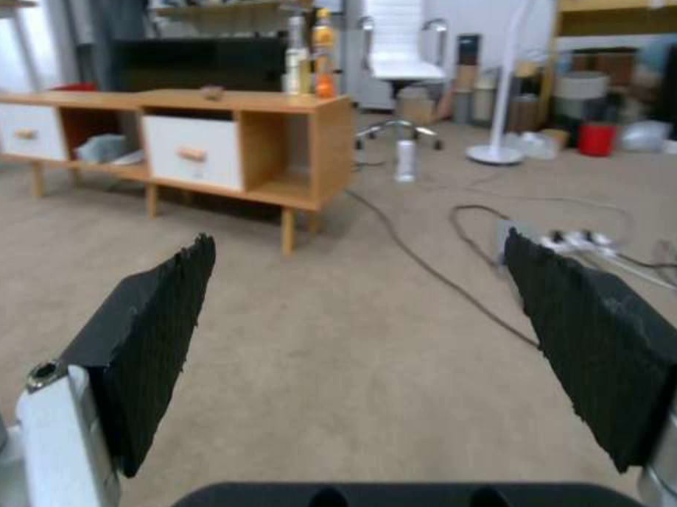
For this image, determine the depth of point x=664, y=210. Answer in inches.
Around 61.1 in.
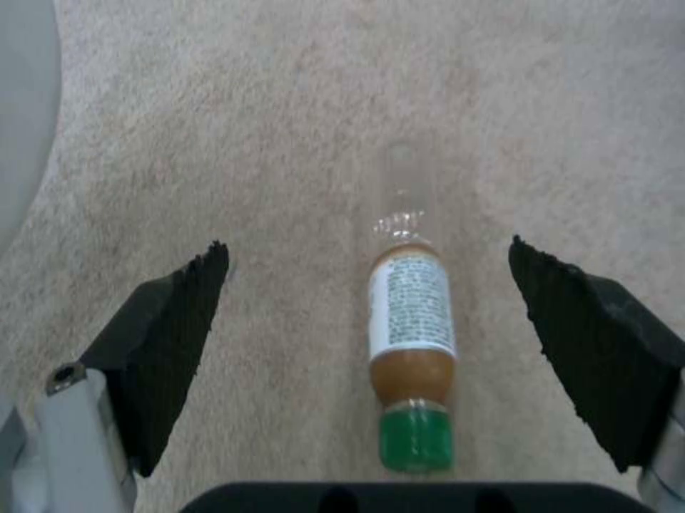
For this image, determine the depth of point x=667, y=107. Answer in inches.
Around 11.6 in.
